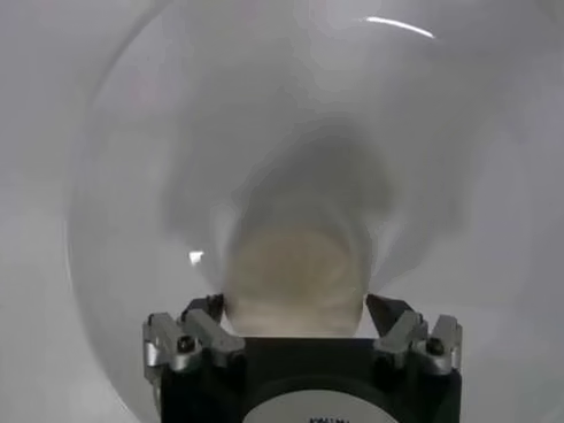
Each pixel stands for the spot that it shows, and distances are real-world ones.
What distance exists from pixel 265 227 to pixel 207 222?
0.04 meters

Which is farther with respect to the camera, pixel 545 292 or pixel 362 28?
pixel 545 292

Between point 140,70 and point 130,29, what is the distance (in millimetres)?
42

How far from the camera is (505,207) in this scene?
231mm

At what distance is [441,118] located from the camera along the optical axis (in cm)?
22.4

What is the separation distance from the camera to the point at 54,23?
218 millimetres

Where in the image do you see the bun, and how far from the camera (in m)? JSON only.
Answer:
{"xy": [299, 274], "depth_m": 0.240}

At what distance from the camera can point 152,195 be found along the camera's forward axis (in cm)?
21.3

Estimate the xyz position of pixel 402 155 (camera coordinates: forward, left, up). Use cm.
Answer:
(22.7, -7.3, 3.4)

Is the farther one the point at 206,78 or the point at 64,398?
the point at 64,398

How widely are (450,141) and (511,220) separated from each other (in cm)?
6.3

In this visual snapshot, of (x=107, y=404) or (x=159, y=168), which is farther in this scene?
(x=107, y=404)

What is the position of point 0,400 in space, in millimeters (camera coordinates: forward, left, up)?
(235, 179, -120)

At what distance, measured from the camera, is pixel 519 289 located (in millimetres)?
237

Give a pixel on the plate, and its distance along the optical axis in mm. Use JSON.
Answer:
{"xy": [126, 172], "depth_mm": 206}

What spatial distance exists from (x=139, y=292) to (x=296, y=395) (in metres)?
0.12

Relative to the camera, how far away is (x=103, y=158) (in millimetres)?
201

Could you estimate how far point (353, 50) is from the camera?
0.21m

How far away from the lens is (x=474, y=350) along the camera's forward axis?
0.792 ft
